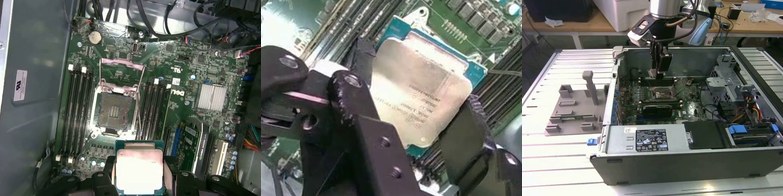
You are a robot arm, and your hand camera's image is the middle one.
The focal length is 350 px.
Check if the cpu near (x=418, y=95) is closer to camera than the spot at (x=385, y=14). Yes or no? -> yes
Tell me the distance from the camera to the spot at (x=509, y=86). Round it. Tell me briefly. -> 29 cm or so.
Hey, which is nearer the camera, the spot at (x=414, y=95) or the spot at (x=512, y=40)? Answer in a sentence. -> The spot at (x=414, y=95) sits closer.
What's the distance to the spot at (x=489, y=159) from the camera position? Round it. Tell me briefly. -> Somewhere near 12 cm.
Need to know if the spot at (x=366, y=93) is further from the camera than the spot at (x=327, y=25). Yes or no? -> no
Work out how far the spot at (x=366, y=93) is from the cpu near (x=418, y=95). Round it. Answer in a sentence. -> The distance is about 4 cm.
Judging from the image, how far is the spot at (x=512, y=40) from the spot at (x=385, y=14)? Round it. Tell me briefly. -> Around 10 cm.
